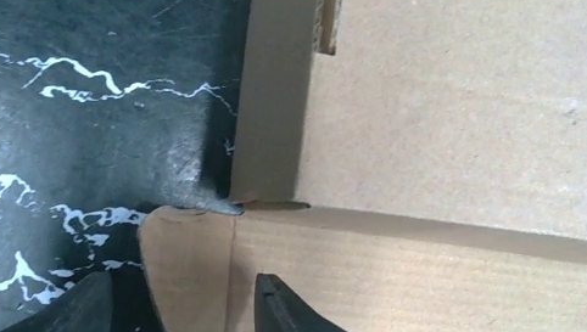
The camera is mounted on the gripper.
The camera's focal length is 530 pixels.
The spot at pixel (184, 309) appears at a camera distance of 152 mm.
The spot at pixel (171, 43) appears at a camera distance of 154 mm.
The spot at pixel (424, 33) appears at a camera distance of 122 mm.
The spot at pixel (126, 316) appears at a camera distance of 147 mm.
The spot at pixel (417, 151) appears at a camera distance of 121 mm.
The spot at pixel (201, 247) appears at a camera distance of 154 mm.
